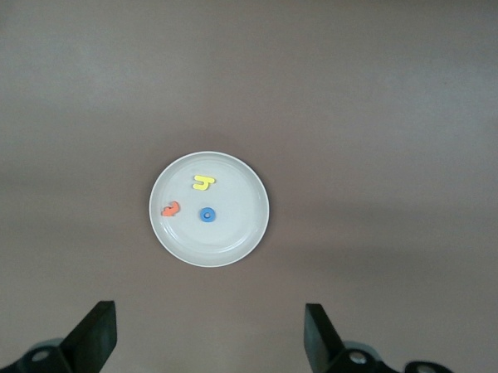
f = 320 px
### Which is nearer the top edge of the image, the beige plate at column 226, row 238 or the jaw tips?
the beige plate at column 226, row 238

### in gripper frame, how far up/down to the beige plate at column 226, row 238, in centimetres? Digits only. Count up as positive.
-6.4

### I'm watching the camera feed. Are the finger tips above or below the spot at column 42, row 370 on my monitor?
above

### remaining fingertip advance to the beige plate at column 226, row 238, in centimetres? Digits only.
39.4

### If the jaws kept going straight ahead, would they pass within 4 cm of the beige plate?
nope

